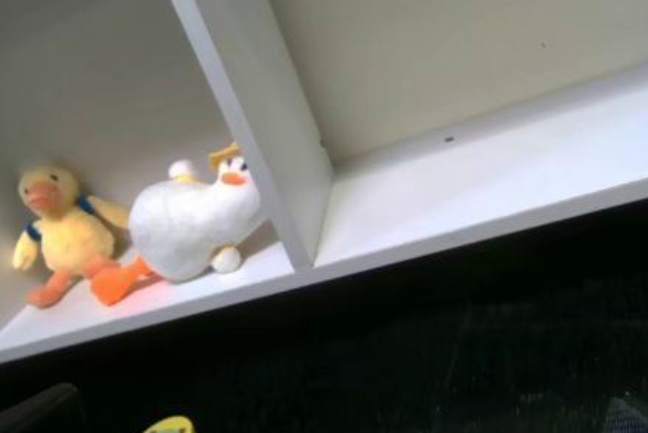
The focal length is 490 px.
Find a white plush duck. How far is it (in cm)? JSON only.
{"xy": [192, 217], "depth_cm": 34.2}
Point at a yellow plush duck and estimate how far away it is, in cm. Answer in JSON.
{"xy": [77, 240], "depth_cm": 44.6}
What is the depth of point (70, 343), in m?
0.386
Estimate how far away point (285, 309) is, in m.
0.454
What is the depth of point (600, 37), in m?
0.410
